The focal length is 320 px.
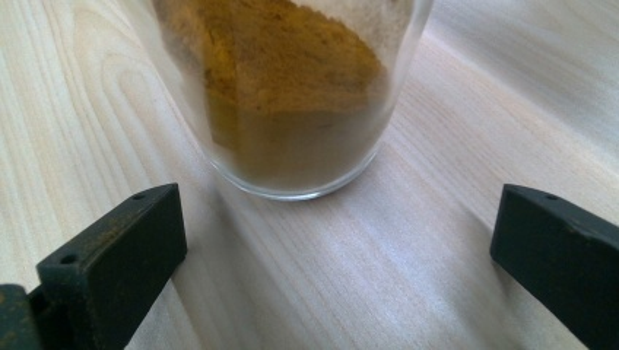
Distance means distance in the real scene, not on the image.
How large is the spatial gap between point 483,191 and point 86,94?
17.9cm

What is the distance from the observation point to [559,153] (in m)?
0.131

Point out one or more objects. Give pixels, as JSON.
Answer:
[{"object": "jar", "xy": [292, 94]}]

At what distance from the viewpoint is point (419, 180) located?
0.125 m

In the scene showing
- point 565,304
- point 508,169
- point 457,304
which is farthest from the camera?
point 508,169

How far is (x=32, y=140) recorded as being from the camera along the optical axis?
13.5 cm

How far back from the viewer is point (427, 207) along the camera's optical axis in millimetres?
120

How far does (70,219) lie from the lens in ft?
0.393

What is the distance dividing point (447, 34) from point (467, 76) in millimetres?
29

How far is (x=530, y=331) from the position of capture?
0.334 feet

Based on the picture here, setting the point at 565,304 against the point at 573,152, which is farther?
the point at 573,152

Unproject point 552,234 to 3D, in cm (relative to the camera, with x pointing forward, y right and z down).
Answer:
(6.9, 5.3, 1.3)

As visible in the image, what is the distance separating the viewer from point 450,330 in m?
0.102

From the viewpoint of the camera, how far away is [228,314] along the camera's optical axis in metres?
0.105

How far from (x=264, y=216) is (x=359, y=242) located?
0.119 feet

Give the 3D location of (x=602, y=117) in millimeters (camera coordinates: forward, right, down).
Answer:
(139, 129, -25)

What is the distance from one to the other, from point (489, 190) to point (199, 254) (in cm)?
11.3

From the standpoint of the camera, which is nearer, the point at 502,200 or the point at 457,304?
the point at 502,200
